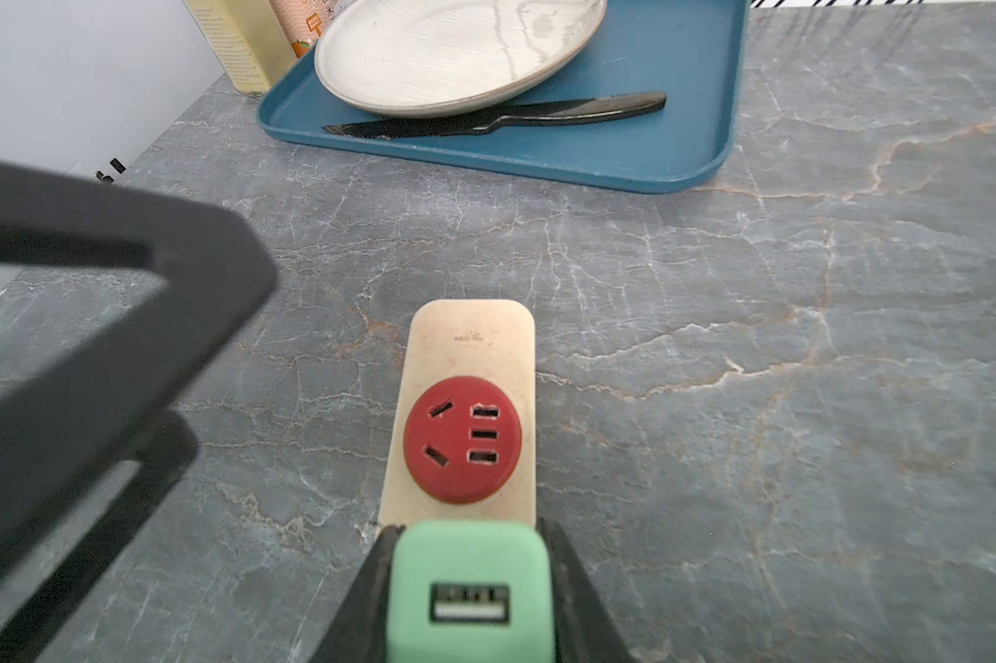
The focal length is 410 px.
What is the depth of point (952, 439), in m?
0.132
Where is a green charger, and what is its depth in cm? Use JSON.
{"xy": [468, 605], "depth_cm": 6.8}
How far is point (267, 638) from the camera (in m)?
0.137
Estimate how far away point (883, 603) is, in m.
0.115
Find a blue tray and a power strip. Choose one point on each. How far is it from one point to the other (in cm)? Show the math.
Blue tray: pixel (675, 105), depth ≈ 23.5 cm
Power strip: pixel (468, 339), depth ≈ 14.5 cm
Gap across the image ≈ 16.8 cm
Depth gap = 23.5 − 14.5 = 9.0 cm
Distance = √(gap across the image² + depth gap²) = √(16.8² + 9.0²) = 19.1 cm
